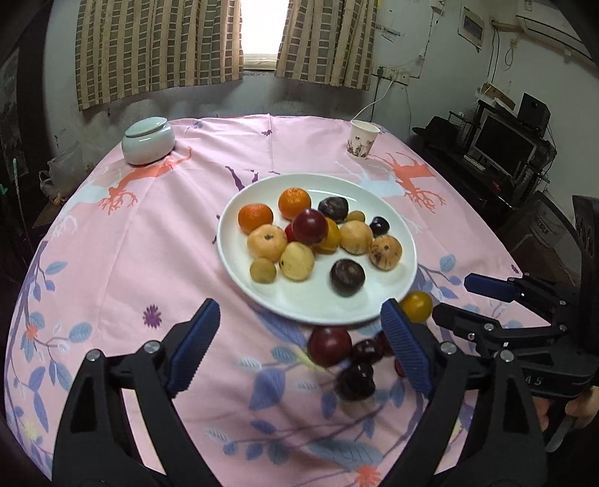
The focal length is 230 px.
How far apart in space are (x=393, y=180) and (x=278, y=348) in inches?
15.84

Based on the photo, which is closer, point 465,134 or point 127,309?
point 127,309

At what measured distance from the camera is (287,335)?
21.5cm

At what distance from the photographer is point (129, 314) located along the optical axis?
0.196 metres

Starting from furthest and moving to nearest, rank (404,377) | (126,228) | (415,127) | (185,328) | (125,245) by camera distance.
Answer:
(415,127) > (126,228) > (125,245) > (404,377) > (185,328)

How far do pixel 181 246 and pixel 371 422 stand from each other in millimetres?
298

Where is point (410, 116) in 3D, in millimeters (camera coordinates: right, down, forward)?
(689, -757, 1174)

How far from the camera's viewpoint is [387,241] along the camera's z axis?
270 mm

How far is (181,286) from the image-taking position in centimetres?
23.6

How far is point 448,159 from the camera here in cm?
99.3

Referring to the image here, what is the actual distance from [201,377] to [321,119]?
0.746 metres

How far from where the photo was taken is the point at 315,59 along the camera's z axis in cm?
78.8

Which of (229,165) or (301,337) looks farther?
(229,165)

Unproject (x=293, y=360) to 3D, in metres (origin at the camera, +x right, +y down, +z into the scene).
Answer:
(-0.006, 0.116, 0.197)

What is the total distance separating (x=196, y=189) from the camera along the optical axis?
357 mm

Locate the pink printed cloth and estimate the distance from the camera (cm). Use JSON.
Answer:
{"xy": [150, 232], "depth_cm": 28.3}

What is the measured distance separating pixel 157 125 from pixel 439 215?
63.0cm

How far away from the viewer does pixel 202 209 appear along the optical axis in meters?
0.324
